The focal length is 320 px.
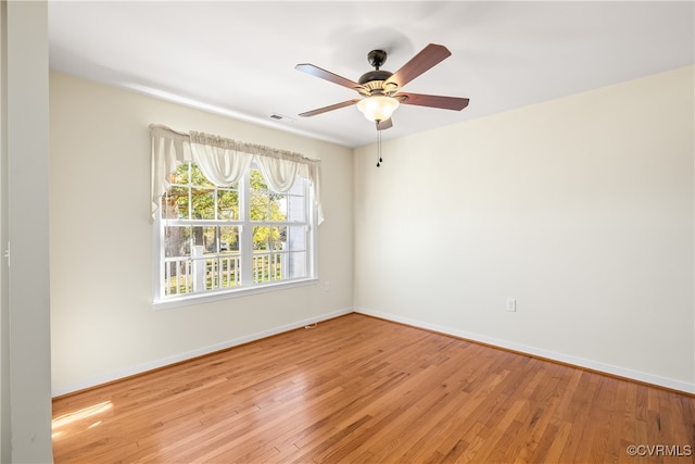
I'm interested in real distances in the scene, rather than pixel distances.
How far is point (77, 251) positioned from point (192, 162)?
1238mm

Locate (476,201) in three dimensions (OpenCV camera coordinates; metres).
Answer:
(1.47, -0.35, 3.70)

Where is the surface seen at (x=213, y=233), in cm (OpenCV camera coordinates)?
(-144, 1, 347)

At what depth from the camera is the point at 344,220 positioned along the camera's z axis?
15.9 feet

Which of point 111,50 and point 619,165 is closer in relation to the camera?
point 111,50

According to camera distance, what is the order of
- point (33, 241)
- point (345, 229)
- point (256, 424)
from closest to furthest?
point (33, 241) → point (256, 424) → point (345, 229)

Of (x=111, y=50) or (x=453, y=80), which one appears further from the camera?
(x=453, y=80)

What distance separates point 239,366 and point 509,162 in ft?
11.2

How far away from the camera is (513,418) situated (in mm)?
2197

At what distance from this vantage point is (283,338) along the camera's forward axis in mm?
3811

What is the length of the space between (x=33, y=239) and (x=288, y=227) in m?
3.40

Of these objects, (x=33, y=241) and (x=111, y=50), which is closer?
(x=33, y=241)

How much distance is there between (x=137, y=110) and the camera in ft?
9.52

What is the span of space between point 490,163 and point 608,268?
1.49 m

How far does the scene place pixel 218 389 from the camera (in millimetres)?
2605

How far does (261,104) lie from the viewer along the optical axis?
3.19 meters

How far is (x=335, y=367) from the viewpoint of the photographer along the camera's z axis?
300 cm

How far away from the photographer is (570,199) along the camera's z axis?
3.08m

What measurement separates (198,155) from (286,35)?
166 cm

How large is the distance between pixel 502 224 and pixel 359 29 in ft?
8.14

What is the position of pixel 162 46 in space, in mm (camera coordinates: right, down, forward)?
(-1249, -1252, 2186)

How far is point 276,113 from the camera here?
3436 millimetres

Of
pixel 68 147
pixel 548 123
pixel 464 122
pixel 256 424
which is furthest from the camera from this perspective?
pixel 464 122
